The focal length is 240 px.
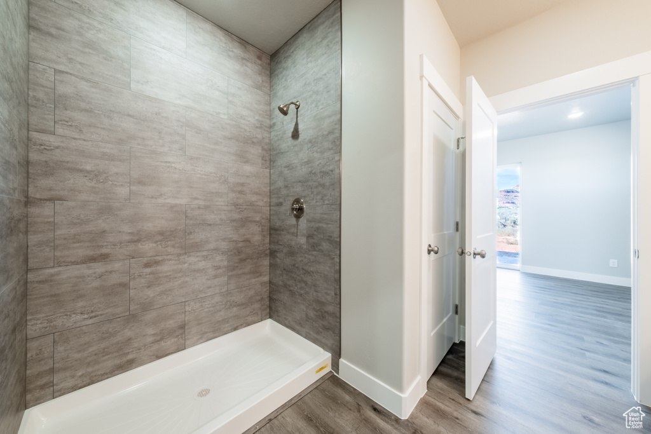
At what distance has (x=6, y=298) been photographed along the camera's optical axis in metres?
0.92

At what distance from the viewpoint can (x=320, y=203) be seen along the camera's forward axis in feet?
5.92

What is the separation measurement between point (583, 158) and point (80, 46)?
21.4 ft

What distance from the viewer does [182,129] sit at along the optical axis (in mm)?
1736

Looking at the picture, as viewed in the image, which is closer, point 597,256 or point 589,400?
point 589,400

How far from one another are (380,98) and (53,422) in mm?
2502

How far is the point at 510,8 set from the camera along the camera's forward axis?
5.71 feet

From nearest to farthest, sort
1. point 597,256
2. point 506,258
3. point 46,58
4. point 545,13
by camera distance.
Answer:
1. point 46,58
2. point 545,13
3. point 597,256
4. point 506,258

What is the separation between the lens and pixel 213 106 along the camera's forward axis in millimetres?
1891

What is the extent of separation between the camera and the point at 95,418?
1301mm

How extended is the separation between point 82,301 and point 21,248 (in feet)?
1.38

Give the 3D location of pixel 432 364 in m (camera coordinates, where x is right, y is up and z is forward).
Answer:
(0.76, -1.05, 1.71)

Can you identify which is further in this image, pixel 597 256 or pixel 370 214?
pixel 597 256

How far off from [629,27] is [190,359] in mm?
3651

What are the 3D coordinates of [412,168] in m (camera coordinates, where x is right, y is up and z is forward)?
(0.50, 0.28, 1.38)

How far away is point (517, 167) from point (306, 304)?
5325mm

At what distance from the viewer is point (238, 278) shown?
2.05 meters

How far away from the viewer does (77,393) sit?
135 cm

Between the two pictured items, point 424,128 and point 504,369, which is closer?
point 424,128

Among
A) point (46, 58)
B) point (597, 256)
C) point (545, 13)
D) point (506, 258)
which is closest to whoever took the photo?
point (46, 58)

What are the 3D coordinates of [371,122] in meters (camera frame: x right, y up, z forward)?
(0.28, 0.58, 1.47)

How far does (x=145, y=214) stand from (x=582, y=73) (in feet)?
10.1

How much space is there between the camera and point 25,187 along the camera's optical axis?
118cm
